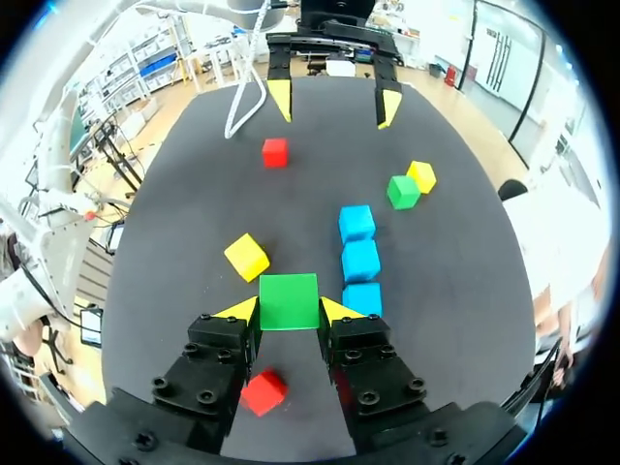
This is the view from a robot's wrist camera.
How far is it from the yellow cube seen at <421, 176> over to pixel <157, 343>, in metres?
About 0.389 m apart.
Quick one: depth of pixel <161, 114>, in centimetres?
Looks like 212.9 cm.
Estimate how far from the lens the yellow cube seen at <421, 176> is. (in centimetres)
I'd say 23.0 cm.
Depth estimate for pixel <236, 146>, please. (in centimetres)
Around 31.8 cm.
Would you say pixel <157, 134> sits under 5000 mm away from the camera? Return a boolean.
true
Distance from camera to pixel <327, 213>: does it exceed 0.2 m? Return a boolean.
true
